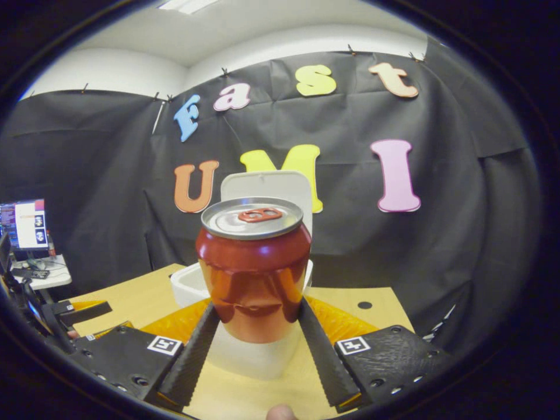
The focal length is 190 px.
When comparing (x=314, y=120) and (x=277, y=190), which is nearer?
(x=277, y=190)

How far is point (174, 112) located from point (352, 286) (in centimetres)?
157.8

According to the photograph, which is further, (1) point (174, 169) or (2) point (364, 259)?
(1) point (174, 169)

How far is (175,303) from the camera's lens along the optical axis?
521mm

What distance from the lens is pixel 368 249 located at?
0.621 metres

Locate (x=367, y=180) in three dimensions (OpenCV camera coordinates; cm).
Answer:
(31.8, -12.2, 61.2)

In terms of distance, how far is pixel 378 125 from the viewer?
58.2 centimetres

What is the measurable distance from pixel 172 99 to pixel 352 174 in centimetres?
141.0

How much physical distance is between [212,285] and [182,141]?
44.85 inches

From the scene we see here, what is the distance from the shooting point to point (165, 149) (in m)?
0.997

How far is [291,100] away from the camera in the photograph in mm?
716

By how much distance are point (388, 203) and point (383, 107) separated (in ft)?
1.467

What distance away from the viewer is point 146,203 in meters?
1.011

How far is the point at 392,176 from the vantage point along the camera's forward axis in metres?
0.565

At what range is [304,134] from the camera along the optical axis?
0.701 metres

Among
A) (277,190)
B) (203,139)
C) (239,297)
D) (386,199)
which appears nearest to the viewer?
(239,297)

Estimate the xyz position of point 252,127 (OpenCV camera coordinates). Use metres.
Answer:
(-0.118, -0.434, 0.777)
